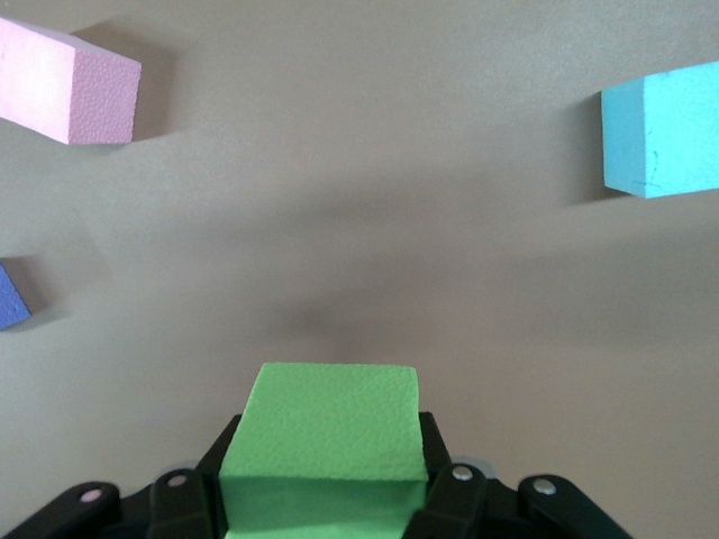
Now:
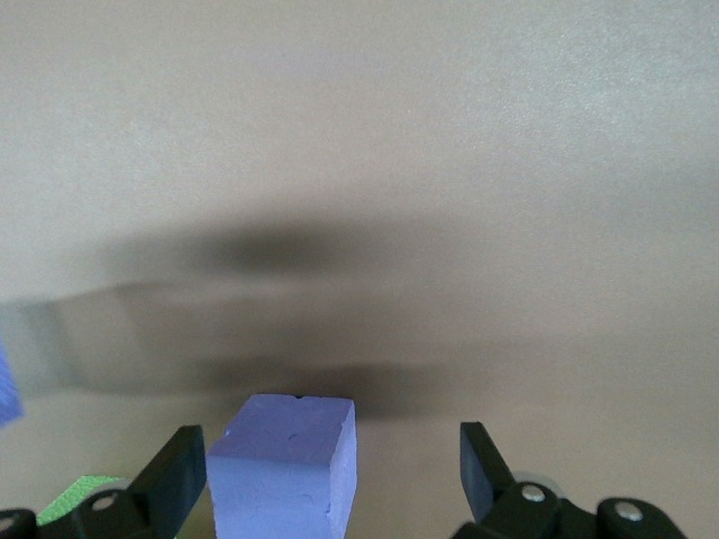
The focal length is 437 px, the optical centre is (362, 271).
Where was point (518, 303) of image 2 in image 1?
[450, 357]
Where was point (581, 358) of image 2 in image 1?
[496, 389]
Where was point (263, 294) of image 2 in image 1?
[287, 359]
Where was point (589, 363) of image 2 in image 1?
[502, 392]
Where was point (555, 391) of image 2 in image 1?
[483, 410]
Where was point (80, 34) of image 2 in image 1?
[154, 208]
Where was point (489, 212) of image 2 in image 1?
[423, 302]
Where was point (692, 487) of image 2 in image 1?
[582, 467]
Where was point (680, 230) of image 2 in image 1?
[547, 307]
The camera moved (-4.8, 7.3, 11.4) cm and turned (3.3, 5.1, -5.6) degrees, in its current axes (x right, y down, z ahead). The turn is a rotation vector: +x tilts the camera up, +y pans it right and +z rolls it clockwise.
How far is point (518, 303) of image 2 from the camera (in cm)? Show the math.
Match in image 1: (450, 357)
Lens distortion: small
Corrected for the turn = (450, 357) rotated by (-3.3, -5.1, 5.6) degrees = (401, 388)
Disparity in x = 401 - 518 = -117 px
Pixels from centre = 401 - 362 = 39 px
Depth = (focal length · move right - pixels from centre · move ahead) / disparity = (437 · (-4.8) - 39 · 11.4) / (-117) = (-2097.6 - 444.6) / (-117) = -2542.2 / (-117) = 21.7 cm
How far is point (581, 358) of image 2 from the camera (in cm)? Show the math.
Match in image 1: (496, 389)
Lens distortion: small
Corrected for the turn = (496, 389) rotated by (-3.3, -5.1, 5.6) degrees = (443, 424)
Disparity in x = 443 - 581 = -138 px
Pixels from centre = 443 - 362 = 81 px
Depth = (focal length · move right - pixels from centre · move ahead) / disparity = (437 · (-4.8) - 81 · 11.4) / (-138) = (-2097.6 - 923.4) / (-138) = -3021 / (-138) = 21.9 cm
